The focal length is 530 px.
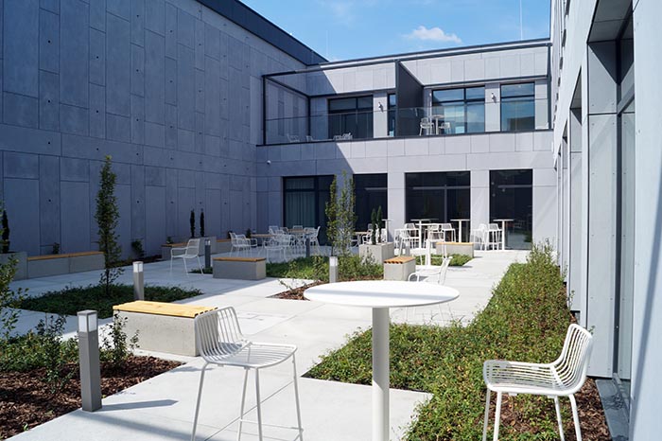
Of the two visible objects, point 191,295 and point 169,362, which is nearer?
point 169,362

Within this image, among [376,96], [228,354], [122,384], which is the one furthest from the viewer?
[376,96]

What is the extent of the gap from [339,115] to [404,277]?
45.0ft

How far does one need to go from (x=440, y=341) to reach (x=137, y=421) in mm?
3645

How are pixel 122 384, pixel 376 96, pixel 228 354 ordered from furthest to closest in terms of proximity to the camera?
pixel 376 96 → pixel 122 384 → pixel 228 354

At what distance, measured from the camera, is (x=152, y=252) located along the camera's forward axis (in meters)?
18.1

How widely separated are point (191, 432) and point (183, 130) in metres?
16.9

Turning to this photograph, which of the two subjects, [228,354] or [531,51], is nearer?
[228,354]

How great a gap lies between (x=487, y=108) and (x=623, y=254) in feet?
56.6

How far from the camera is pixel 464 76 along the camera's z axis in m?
25.3

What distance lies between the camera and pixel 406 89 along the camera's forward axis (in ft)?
77.9

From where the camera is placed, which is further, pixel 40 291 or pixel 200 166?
pixel 200 166

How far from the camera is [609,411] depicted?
13.3ft

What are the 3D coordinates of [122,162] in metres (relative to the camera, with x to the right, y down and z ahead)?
(-6.64, -1.85, 16.83)

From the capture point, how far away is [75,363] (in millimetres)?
5828

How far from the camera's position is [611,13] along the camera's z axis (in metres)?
4.34

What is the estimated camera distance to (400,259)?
12.1 m

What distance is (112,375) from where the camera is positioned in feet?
18.1

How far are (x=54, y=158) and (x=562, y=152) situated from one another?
43.6 ft

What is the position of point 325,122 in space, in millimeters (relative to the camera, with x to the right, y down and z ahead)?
(-237, -4459, 24094)

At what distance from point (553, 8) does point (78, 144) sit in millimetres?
15001

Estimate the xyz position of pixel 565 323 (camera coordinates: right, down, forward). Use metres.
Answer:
(2.90, 1.27, 6.54)

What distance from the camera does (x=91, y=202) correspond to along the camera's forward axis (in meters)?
15.7
